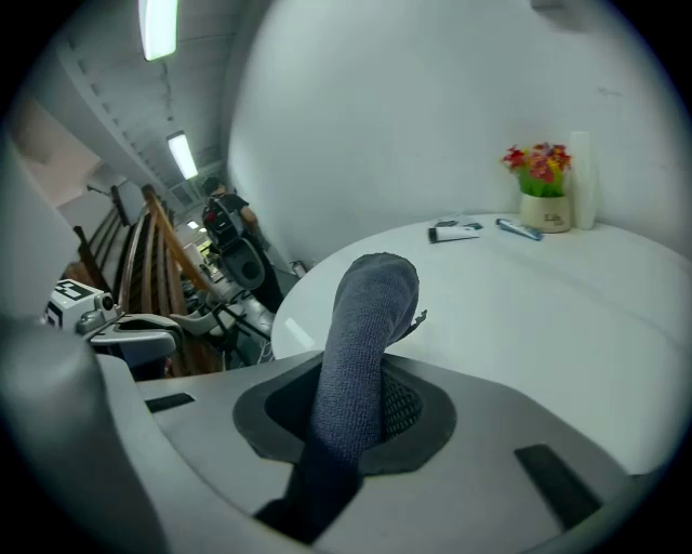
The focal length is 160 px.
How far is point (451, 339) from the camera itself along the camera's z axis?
0.173 meters

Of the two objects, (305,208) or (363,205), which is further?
(305,208)

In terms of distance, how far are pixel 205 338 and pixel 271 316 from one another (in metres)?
0.848

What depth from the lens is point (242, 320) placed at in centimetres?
128.9

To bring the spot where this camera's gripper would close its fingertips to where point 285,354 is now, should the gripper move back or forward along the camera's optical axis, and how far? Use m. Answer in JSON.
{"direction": "forward", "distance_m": 0.154}

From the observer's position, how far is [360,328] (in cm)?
8.5

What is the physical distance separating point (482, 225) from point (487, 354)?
0.361 m

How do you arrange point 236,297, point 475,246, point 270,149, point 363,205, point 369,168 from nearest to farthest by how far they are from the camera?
point 475,246 → point 369,168 → point 363,205 → point 270,149 → point 236,297

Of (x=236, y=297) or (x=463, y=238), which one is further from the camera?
(x=236, y=297)

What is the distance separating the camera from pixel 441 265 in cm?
29.7

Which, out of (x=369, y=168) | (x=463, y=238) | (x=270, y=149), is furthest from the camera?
(x=270, y=149)

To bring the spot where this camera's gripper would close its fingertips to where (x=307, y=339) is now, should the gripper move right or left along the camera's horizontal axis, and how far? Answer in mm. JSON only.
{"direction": "left", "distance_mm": 66}

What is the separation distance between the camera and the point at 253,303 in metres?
2.580

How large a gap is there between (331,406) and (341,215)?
0.922 metres

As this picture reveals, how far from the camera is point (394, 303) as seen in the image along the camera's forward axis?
0.322 feet

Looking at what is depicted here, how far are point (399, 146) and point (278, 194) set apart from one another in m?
1.215

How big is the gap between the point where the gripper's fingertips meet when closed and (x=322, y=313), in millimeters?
223

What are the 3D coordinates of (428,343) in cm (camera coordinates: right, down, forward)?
(10.0, 8.7, 18.3)

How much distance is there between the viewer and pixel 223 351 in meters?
1.411

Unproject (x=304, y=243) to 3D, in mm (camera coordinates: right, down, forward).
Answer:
(-428, -287, 1543)

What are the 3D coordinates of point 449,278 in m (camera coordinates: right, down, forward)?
(0.176, 0.009, 0.259)

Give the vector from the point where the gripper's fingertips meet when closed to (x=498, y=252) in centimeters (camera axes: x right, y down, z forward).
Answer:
(30.1, -9.4, 14.5)

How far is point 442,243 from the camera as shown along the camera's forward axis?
0.359m

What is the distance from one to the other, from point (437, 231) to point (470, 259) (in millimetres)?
116

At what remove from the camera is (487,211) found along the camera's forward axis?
0.384 m

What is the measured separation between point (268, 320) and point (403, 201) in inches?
80.93

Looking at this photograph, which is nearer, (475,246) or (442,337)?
(442,337)
